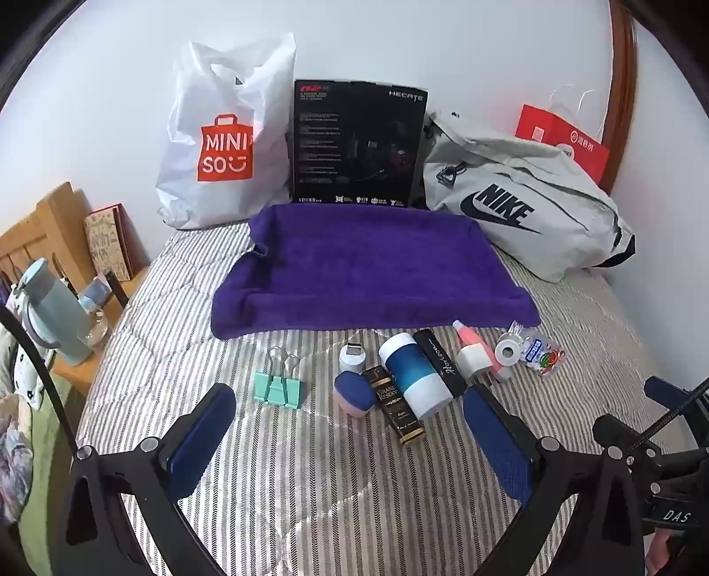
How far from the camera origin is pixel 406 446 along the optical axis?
20.4 cm

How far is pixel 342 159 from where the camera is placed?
405 mm

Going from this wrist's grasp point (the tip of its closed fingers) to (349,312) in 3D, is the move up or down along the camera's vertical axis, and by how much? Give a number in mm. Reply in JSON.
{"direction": "up", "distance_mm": 30}

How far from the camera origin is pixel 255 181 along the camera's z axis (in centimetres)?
36.7

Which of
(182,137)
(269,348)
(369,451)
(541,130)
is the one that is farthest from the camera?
(541,130)

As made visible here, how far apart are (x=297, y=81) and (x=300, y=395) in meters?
0.424

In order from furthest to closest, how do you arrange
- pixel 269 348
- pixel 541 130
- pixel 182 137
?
pixel 541 130 → pixel 182 137 → pixel 269 348

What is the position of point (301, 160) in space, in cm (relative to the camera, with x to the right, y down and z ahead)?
(-8.1, -24.6, 40.1)

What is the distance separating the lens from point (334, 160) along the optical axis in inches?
15.97

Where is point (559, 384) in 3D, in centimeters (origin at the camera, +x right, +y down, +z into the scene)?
(24.9, 9.2, 24.3)

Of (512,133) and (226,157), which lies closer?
(226,157)

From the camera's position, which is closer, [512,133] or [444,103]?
[444,103]

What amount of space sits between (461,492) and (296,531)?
0.135 meters

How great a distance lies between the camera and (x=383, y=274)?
1.134 ft

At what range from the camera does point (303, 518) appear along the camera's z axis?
0.516 feet

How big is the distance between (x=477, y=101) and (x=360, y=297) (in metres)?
0.482

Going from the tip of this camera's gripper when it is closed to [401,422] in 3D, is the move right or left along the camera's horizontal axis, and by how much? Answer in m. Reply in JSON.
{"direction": "right", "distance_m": 0.043}

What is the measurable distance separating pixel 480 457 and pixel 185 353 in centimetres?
30.6

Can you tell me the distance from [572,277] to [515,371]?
31.8 centimetres

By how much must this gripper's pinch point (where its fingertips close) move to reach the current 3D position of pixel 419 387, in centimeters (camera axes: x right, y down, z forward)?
(5.7, 3.0, 8.0)

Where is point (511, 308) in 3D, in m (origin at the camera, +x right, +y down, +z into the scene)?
(0.190, 0.001, 0.280)

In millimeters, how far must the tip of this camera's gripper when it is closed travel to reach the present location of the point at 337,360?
133

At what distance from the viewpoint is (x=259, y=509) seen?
0.158m

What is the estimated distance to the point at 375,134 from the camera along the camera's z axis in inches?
14.71

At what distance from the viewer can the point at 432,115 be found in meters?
0.376

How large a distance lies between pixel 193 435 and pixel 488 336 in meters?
0.306

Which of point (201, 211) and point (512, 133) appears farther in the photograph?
point (512, 133)
